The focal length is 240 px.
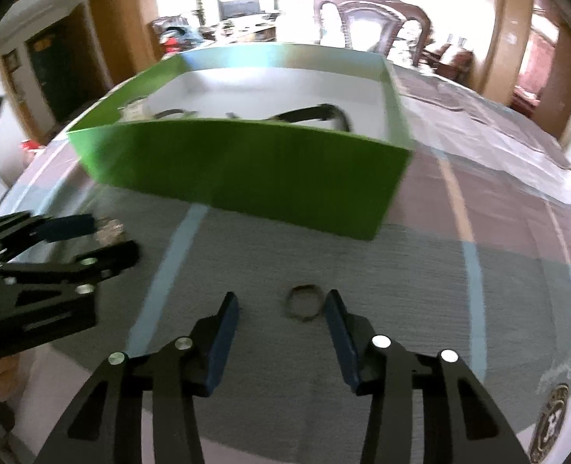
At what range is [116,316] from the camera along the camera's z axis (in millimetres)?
120

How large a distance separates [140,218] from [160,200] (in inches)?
0.87

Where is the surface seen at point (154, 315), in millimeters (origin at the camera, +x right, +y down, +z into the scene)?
(-79, 50, 122)

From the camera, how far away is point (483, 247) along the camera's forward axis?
0.143m

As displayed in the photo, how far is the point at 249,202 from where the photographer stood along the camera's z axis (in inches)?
5.91

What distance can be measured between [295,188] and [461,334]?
0.138 metres

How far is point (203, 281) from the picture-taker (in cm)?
13.6

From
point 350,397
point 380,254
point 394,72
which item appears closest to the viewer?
point 350,397

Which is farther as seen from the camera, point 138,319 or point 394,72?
point 394,72

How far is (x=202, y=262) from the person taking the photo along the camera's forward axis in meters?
0.143

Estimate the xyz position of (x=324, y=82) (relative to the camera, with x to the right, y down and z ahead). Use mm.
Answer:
(47, -179, 244)

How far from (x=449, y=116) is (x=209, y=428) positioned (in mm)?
440

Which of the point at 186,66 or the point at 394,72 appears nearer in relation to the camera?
the point at 186,66

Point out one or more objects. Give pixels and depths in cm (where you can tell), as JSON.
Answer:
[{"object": "tablecloth", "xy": [422, 287], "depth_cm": 12.9}, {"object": "small dark ring", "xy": [304, 304]}]

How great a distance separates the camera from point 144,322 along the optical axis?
11.9 centimetres

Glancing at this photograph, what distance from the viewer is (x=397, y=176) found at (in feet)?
0.332

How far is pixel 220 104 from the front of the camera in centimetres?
26.2

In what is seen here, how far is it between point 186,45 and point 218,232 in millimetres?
3083
